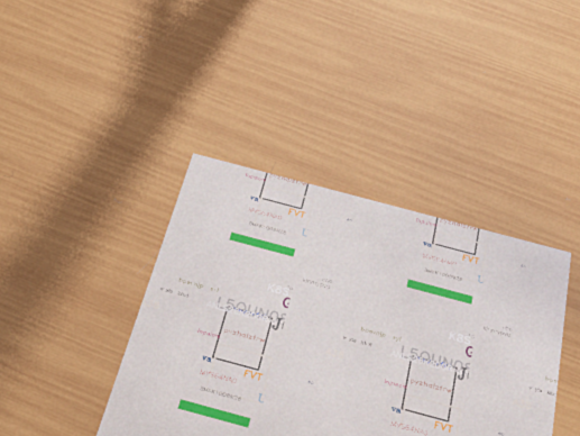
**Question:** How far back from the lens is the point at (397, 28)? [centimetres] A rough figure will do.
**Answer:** 62

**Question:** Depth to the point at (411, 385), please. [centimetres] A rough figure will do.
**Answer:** 51

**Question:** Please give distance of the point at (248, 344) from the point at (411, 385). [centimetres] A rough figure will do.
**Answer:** 8

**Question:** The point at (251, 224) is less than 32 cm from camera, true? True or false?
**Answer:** False.

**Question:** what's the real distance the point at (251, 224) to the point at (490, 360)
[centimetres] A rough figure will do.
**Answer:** 14

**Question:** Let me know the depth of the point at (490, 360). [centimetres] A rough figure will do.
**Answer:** 52

